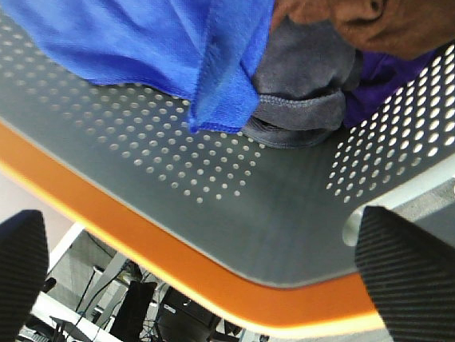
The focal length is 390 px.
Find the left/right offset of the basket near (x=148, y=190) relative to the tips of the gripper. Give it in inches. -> 1.3 in left, approximately.
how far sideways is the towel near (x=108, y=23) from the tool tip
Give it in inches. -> For the towel near (x=108, y=23): 2.5 in left.
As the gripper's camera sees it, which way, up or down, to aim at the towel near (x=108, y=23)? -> Up, as the camera sees it.
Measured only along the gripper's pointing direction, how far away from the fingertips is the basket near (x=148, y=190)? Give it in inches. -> Close to 5.3 in.
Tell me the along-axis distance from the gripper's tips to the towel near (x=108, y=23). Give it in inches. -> Roughly 7.7 in ahead of the tips.
